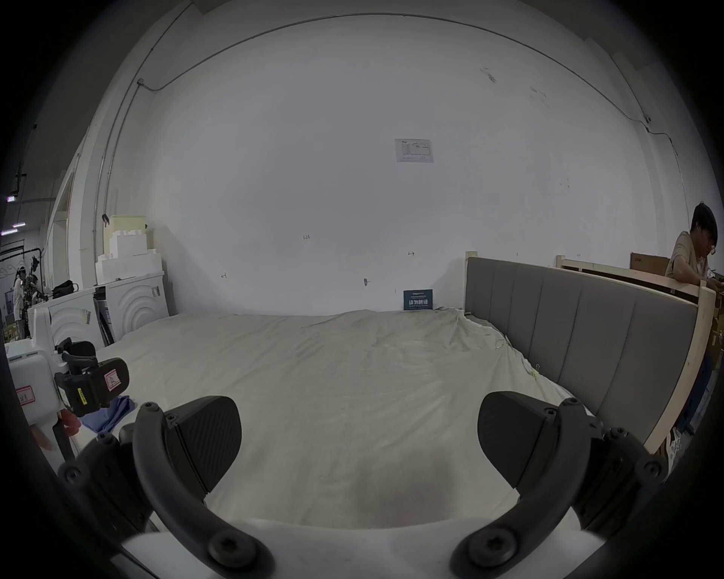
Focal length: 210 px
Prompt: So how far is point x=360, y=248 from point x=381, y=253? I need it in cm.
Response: ~12.0 centimeters

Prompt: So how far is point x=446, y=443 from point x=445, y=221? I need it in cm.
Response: ~113.9 centimeters

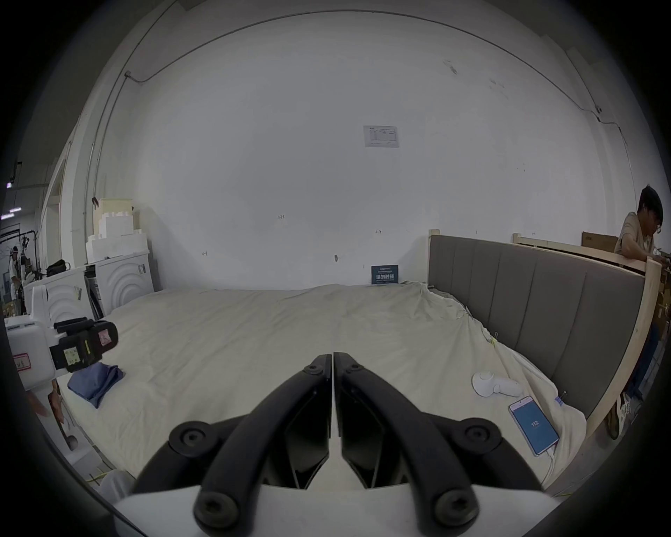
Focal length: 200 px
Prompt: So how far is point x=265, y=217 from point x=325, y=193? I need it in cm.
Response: ~41.9 centimeters

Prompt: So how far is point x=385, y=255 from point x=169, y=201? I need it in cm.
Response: ~175.7 centimeters

